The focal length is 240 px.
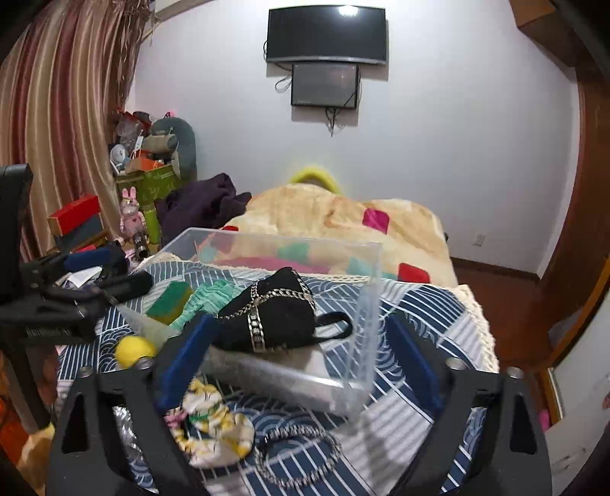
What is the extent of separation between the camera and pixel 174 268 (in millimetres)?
283

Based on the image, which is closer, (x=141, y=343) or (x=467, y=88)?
(x=141, y=343)

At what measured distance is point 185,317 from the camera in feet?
0.739

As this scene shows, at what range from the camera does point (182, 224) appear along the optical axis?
673 mm

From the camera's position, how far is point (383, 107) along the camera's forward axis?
115.7 cm

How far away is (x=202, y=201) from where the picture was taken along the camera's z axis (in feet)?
2.286

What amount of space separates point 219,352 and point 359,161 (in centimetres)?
146.0

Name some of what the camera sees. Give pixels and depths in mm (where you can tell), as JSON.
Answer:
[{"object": "green knitted cloth", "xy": [208, 296], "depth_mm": 251}, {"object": "silver chain", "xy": [301, 454]}, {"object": "clear plastic box", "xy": [372, 305]}, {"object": "floral scrunchie", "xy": [210, 427], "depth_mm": 137}, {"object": "yellow-and-green sponge", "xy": [168, 298], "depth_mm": 246}, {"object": "yellow ball", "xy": [134, 351], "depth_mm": 169}]

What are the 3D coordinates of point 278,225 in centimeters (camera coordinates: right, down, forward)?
(-5.9, -8.6, 71.5)

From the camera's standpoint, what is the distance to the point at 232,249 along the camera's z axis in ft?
1.000

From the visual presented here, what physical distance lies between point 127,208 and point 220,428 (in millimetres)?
1078

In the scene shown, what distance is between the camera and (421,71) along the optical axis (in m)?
0.955

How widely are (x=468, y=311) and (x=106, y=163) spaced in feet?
6.753

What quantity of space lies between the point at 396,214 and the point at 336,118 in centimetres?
90.3

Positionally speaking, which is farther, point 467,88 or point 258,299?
point 467,88

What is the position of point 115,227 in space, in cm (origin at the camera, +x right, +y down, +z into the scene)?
(-138.5, -19.4, 138.9)

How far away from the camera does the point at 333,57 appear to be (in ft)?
3.306

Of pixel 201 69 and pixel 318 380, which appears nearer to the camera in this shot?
pixel 318 380
